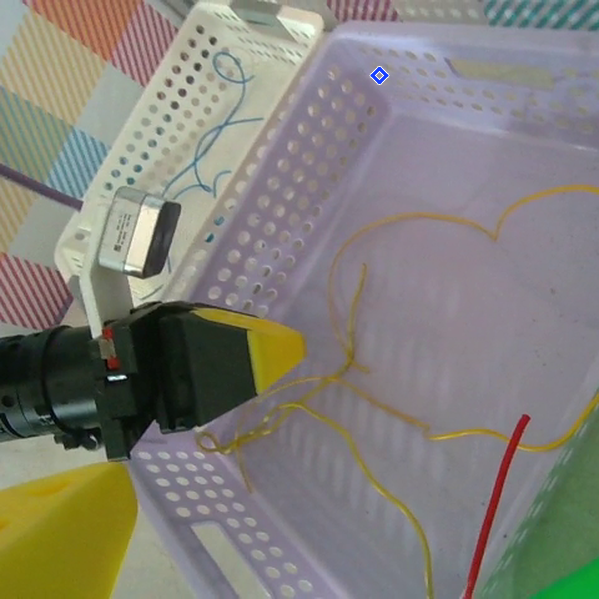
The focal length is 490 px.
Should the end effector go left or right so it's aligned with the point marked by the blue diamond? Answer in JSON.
{"answer": "right"}
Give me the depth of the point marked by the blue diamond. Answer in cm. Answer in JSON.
{"answer_cm": 34.3}
